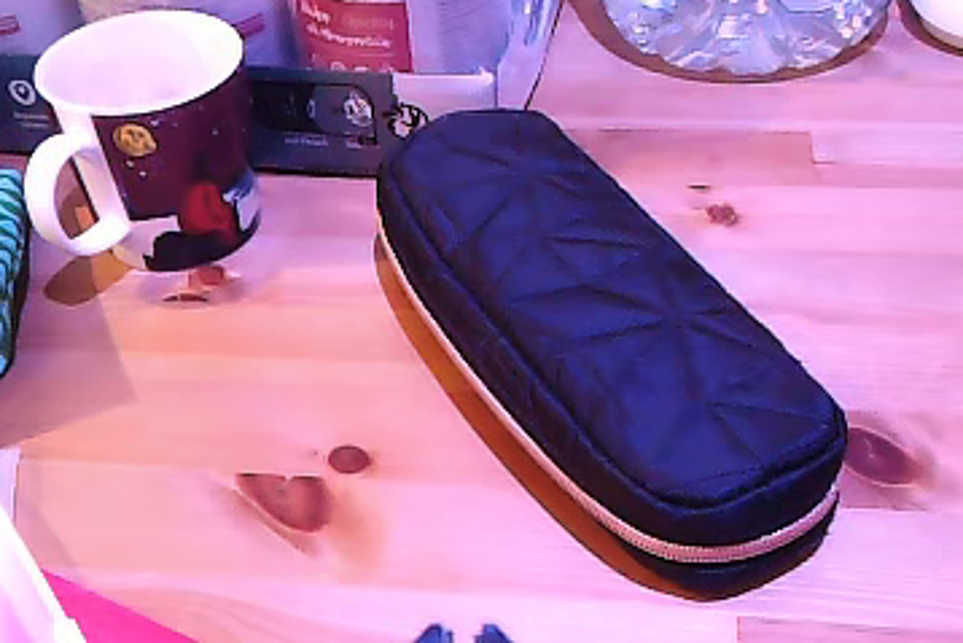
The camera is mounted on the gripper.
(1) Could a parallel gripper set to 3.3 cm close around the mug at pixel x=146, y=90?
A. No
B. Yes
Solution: A.
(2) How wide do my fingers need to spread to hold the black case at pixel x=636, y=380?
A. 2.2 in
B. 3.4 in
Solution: B.
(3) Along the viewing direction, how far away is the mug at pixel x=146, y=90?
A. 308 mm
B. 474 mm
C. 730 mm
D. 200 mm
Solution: B.
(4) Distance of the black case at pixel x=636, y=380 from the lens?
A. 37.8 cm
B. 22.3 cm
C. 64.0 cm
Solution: A.
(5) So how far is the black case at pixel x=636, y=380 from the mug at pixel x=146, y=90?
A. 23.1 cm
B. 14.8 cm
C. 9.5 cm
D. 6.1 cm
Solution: A.
